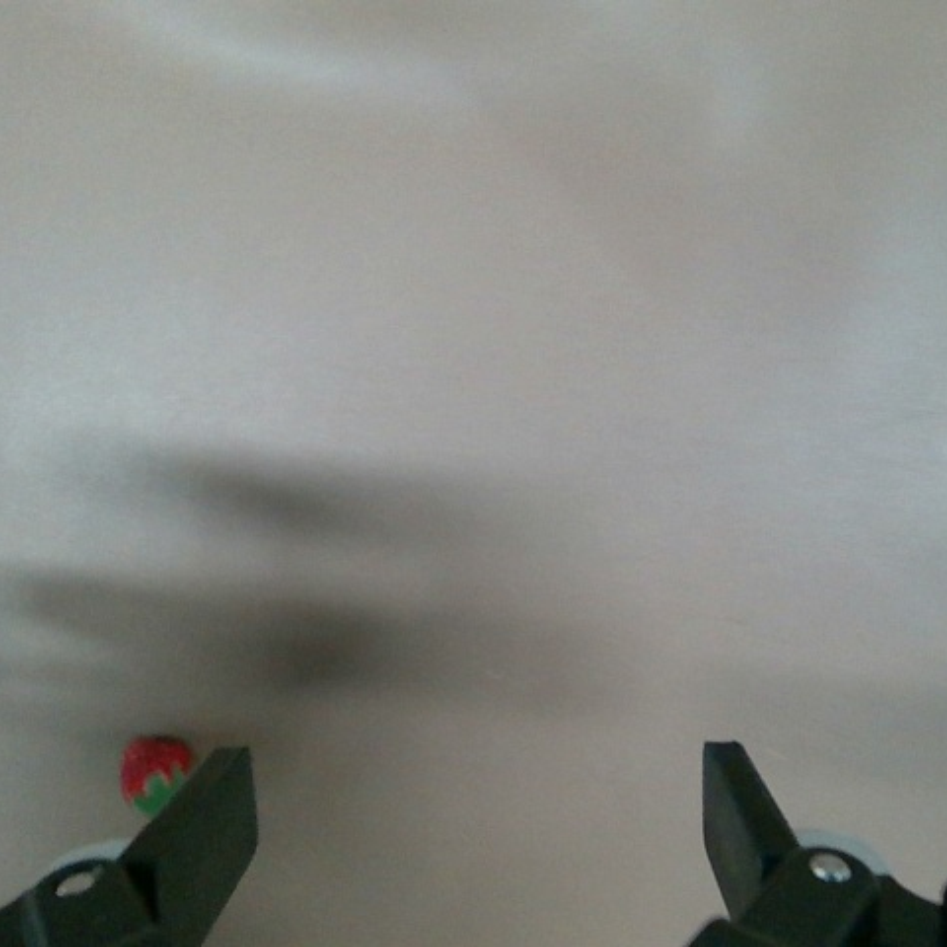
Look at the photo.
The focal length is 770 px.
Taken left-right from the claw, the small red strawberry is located 15.7 centimeters left.
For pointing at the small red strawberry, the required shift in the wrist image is down.
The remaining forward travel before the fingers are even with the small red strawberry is 17.4 centimeters.
